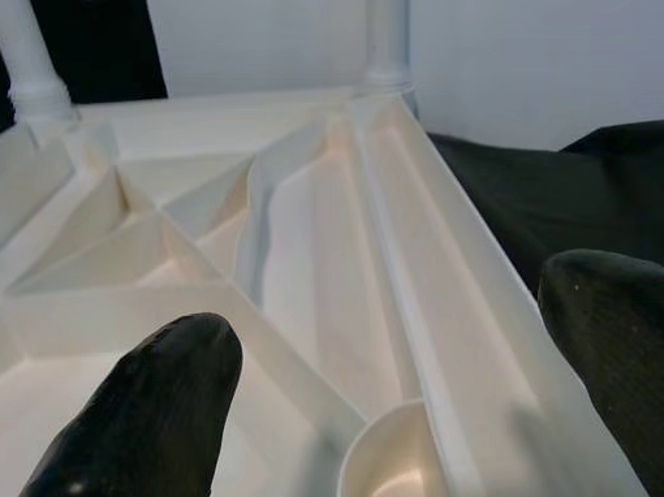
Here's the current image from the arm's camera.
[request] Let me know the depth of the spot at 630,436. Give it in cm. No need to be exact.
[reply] 8 cm.
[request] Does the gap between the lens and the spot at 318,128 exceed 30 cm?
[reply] Yes.
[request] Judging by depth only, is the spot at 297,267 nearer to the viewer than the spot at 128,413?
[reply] No.
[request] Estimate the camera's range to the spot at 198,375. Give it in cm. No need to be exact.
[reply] 8 cm.
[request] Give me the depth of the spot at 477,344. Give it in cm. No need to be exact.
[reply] 19 cm.
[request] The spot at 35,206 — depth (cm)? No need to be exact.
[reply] 34 cm.
